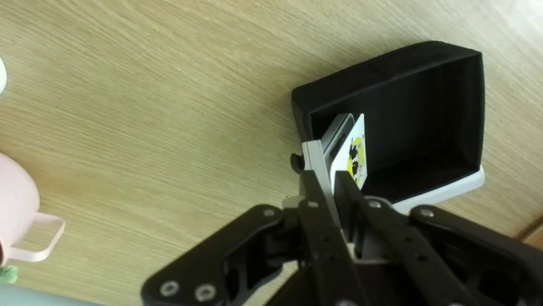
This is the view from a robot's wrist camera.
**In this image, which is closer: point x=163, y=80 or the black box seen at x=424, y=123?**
point x=163, y=80

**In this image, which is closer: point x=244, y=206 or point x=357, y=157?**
point x=357, y=157

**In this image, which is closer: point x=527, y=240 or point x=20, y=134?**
point x=20, y=134

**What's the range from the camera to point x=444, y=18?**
about 32.1 cm

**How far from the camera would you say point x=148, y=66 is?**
about 30.3 cm

